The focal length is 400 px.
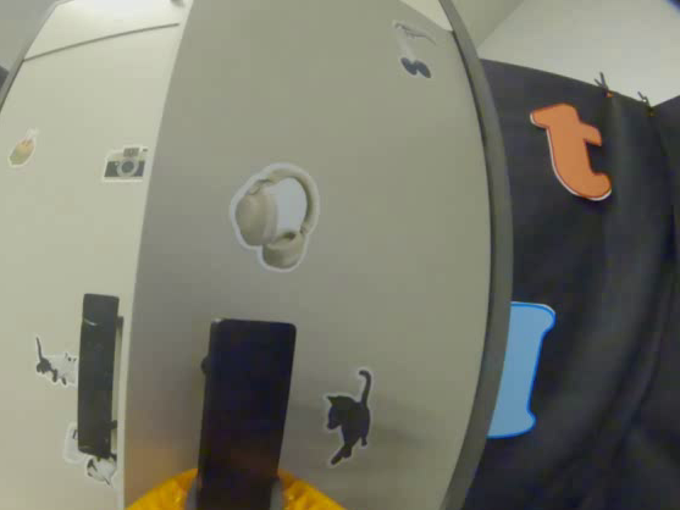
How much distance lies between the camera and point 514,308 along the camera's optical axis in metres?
0.721

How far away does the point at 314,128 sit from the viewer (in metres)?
0.203

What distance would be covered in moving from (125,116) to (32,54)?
0.233 metres

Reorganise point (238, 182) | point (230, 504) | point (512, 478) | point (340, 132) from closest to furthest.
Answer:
1. point (230, 504)
2. point (238, 182)
3. point (340, 132)
4. point (512, 478)

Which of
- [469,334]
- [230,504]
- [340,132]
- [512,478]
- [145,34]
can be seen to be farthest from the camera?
[512,478]

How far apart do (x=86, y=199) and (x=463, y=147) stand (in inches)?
12.34

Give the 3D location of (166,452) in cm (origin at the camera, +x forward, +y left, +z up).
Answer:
(12.4, 6.5, -8.8)

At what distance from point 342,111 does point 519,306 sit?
2.125ft

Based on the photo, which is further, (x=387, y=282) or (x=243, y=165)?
(x=387, y=282)

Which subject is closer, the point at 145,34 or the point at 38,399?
the point at 38,399

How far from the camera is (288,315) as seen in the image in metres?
0.179

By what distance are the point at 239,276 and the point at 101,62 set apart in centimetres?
35.5

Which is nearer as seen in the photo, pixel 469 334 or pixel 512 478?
pixel 469 334

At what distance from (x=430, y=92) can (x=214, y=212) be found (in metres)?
0.212

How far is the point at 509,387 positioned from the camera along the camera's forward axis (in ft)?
2.287

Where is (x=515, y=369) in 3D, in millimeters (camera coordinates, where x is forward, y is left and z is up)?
(703, -367, -235)

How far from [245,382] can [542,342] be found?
764 millimetres

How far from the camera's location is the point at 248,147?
0.176 metres

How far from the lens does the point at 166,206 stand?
0.149 m

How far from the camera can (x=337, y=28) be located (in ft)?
0.760

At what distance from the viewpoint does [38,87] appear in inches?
12.08

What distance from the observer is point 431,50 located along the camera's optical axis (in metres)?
0.297

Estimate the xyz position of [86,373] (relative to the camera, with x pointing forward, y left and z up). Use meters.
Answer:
(0.227, 0.182, -0.096)
